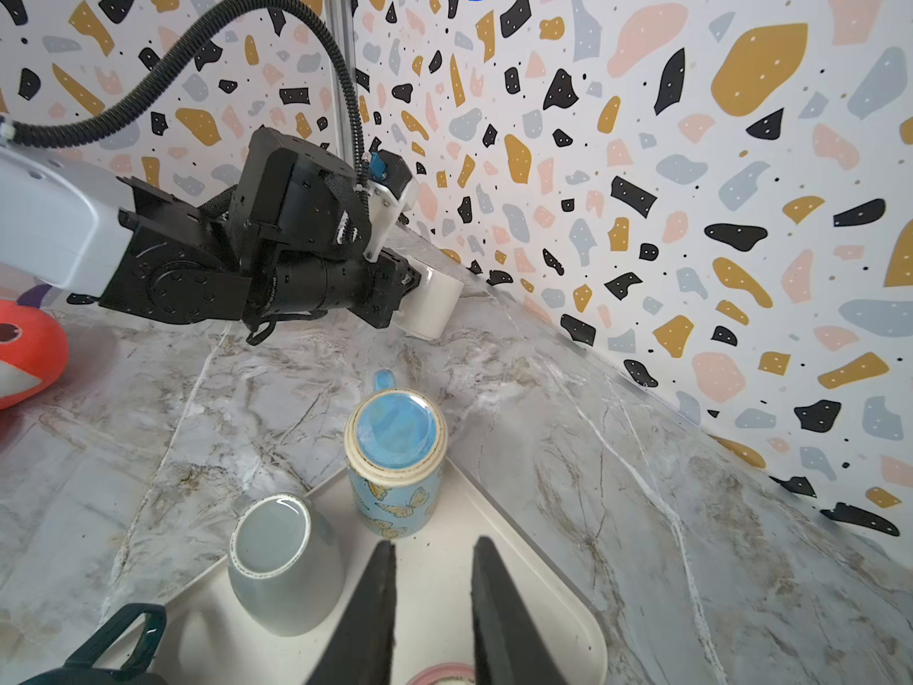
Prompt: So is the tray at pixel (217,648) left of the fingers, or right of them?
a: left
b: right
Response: a

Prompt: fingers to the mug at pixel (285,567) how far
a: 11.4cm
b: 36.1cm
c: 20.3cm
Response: c

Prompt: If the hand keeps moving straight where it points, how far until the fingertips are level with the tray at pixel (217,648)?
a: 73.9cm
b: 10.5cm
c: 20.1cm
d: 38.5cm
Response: b

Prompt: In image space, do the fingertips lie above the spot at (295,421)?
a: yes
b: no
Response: b

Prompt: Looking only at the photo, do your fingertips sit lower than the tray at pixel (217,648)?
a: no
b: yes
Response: a

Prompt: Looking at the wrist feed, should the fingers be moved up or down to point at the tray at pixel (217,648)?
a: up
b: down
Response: b

